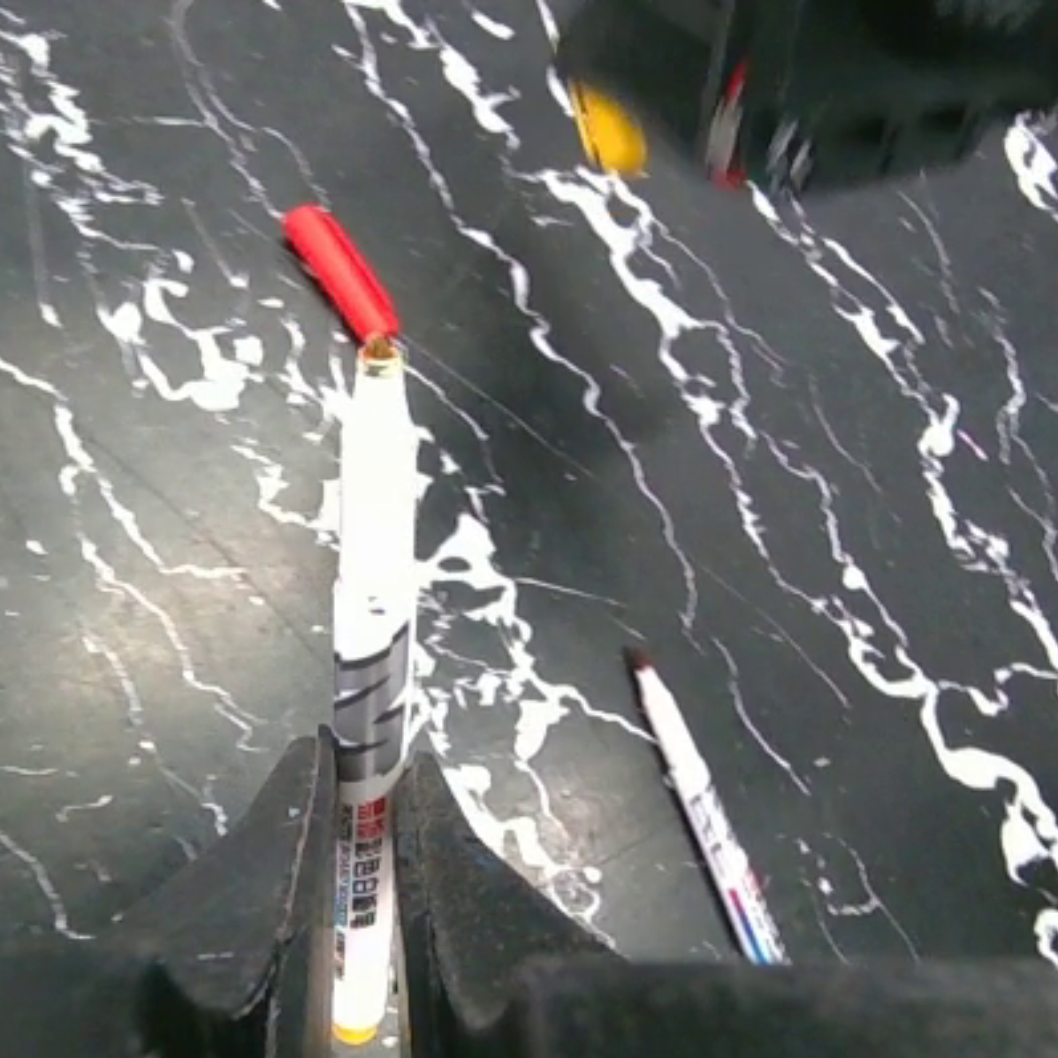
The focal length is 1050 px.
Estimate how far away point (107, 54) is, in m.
0.287
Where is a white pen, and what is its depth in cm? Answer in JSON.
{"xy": [706, 820], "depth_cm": 28.9}
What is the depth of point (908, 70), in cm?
17.5
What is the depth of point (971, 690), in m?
0.320
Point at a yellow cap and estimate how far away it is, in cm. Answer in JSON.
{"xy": [613, 144], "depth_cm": 25.1}
